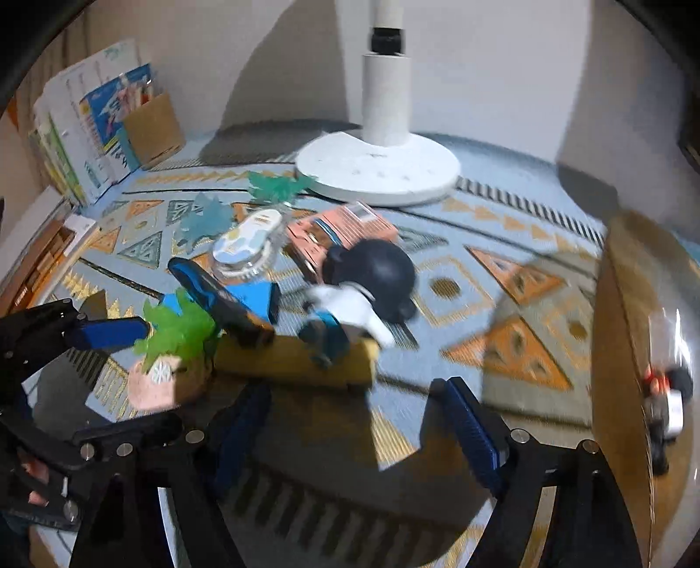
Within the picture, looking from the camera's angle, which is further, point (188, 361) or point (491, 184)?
point (491, 184)

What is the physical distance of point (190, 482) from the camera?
0.162ft

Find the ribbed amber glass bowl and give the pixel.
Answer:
[621, 372]

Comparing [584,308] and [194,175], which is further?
[194,175]

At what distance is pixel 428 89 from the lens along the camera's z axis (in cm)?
22.0

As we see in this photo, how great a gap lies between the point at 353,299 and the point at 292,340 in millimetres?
34

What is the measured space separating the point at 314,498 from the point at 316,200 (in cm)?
20.1

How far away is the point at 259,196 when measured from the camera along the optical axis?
18.9cm

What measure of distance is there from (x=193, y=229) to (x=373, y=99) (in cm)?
19.6

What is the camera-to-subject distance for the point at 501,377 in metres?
0.12

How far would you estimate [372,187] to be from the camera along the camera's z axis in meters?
0.18

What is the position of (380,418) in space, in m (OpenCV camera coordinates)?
(0.012, 0.047, 0.111)

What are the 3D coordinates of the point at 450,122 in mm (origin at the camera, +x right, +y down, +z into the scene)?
(114, -220, 245)

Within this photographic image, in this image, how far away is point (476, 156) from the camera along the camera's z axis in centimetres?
24.9

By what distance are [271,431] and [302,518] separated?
0.137 ft

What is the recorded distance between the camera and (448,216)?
0.19 m

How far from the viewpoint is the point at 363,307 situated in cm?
11.2

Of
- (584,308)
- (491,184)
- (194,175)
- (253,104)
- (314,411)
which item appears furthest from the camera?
(253,104)
